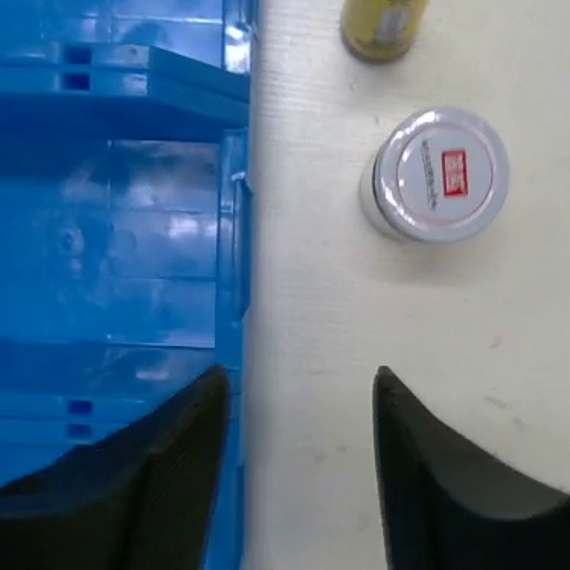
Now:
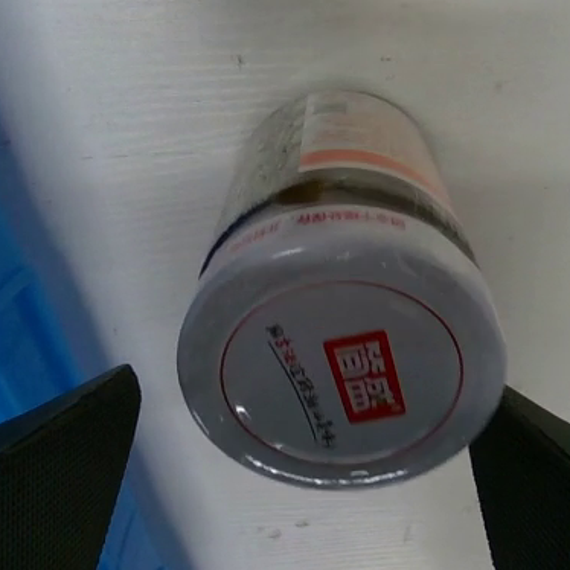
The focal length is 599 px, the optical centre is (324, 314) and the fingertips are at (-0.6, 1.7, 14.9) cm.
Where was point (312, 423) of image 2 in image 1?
[429, 195]
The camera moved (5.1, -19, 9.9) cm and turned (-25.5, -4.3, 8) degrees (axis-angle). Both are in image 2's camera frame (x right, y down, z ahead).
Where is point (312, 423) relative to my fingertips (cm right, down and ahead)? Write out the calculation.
Match in image 1: (429, 195)
Lens distortion: small
With the camera's turn undone = (429, 195) rotated by (25.5, 4.3, -8) degrees = (463, -160)
Disparity in y = -160 − 423 = -583 px
Pixels from centre = -160 − 314 = -474 px
Depth = (focal length × move down − pixels from centre × move ahead) / disparity = (599 × (-19) − (-474) × 9.9) / (-583) = (-11381 − (-4692.6)) / (-583) = -6688.4 / (-583) = 11.5 cm
Right of the camera = (x − centre x) × depth / focal length = (312 − 324) × 11.5 / 599 = -0.2 cm
Down from the camera = (y − centre y) × depth / focal length = (423 − 314) × 11.5 / 599 = 2.1 cm
Offset = (right, down, depth) − fingertips = (-0.2, 2.1, 11.5) − (-0.6, 1.7, 14.9) = (0.4, 0.4, -3.4) cm
Between the fingers? no
